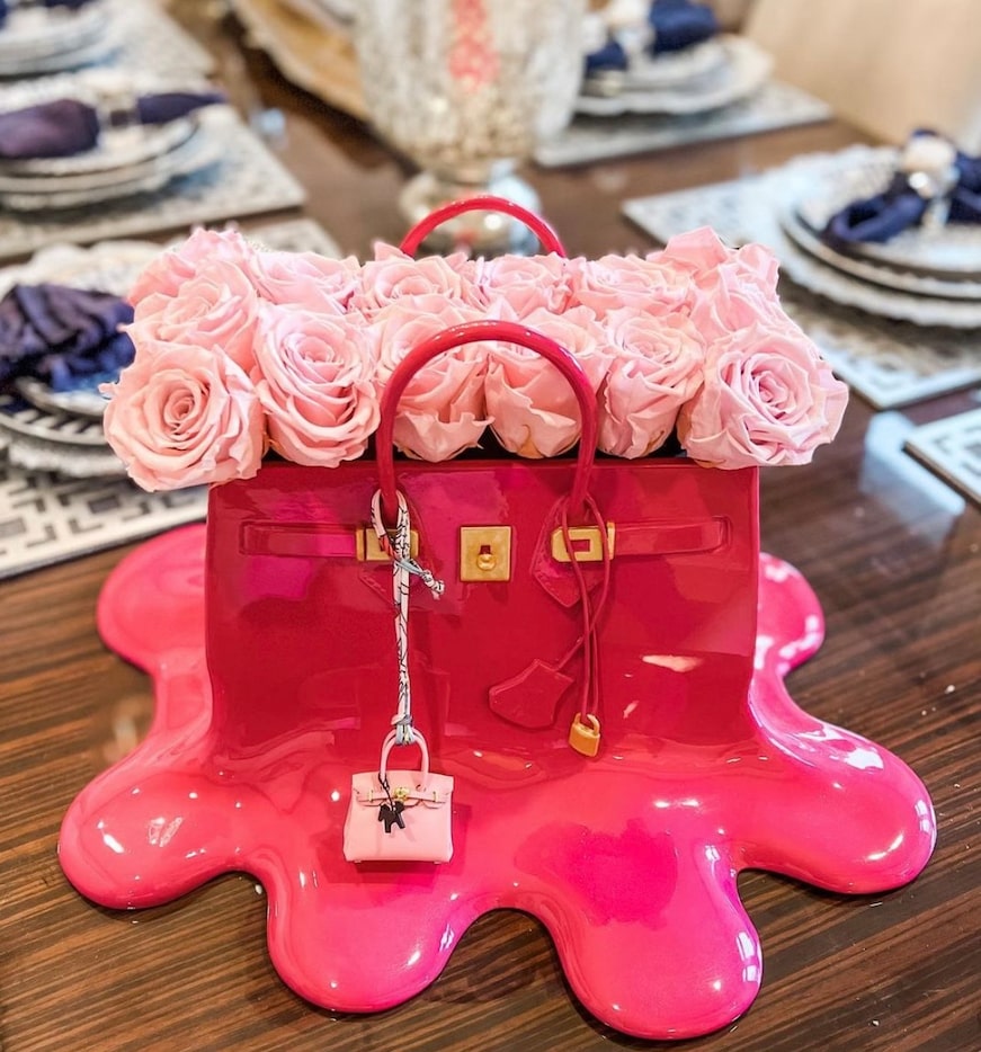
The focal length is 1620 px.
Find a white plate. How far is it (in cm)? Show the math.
Location: (693, 92)
Endpoints: (580, 113), (772, 63)
Size in pixels = √((772 − 580)² + (113 − 63)²) = 198 px
Actual size ≈ 20.0 cm
Distance = focal length × actual size / size in pixels = 1620 × 20.0 / 198 = 163.6 cm
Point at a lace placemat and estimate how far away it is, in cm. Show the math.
Location: (681, 127)
Endpoints: (535, 152), (826, 103)
Size in pixels = √((826 − 535)² + (152 − 103)²) = 295 px
Actual size ≈ 29.8 cm
Distance = focal length × actual size / size in pixels = 1620 × 29.8 / 295 = 163.6 cm
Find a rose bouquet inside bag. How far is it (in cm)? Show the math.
Location: (466, 403)
Endpoints: (117, 448), (832, 431)
Size in pixels = √((832 − 117)² + (448 − 431)²) = 715 px
Actual size ≈ 36.5 cm
Distance = focal length × actual size / size in pixels = 1620 × 36.5 / 715 = 82.7 cm
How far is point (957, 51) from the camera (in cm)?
168.8
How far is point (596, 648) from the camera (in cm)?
87.3
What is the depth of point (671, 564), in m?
0.861
